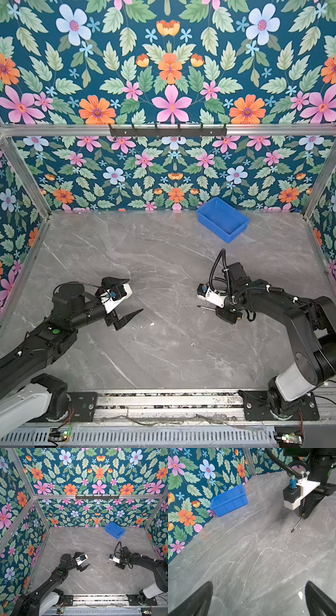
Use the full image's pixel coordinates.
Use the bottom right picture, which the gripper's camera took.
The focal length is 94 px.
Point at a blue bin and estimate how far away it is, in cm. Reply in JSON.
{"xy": [229, 501], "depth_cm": 48.5}
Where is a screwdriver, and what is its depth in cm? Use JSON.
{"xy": [297, 524], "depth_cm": 32.3}
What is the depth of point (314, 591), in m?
0.081
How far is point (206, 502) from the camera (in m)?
0.556
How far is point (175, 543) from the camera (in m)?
0.459
